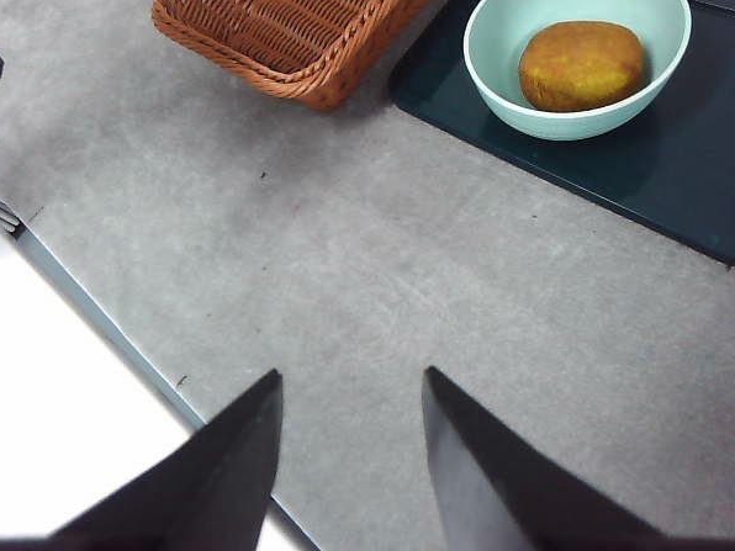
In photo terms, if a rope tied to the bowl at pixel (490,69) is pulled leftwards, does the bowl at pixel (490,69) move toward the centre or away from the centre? Toward the centre
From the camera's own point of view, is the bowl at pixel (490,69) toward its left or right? Right
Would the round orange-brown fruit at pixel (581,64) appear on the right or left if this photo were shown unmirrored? Right
